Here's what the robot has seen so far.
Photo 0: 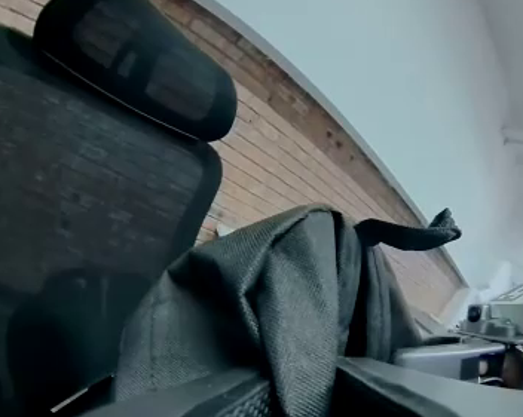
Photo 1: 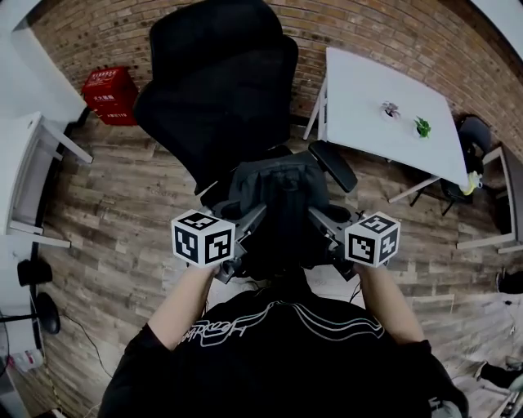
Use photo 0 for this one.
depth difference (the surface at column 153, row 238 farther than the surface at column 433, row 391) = 37.0 cm.
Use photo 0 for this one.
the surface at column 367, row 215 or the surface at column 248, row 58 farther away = The surface at column 367, row 215.
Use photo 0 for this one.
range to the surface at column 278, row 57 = 77.8 cm.
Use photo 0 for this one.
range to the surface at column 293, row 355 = 7.6 cm.
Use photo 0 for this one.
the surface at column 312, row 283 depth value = 9.3 cm.
